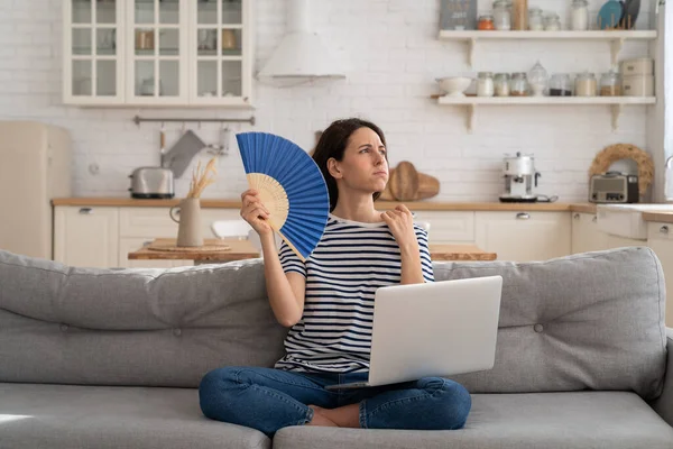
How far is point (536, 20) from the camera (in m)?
5.85
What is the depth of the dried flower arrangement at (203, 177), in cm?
361.9
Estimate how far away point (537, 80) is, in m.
5.89
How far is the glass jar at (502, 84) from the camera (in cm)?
587.9
